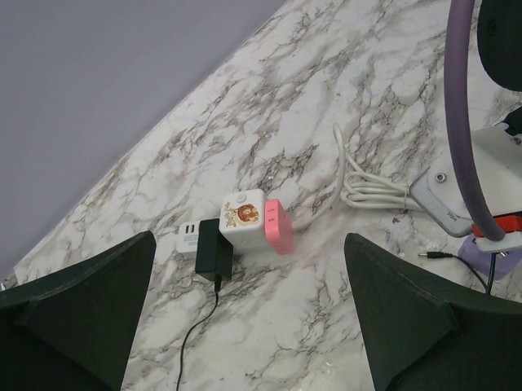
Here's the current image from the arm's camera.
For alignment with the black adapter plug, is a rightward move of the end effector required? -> No.
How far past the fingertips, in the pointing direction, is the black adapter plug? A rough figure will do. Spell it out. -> Twelve centimetres.
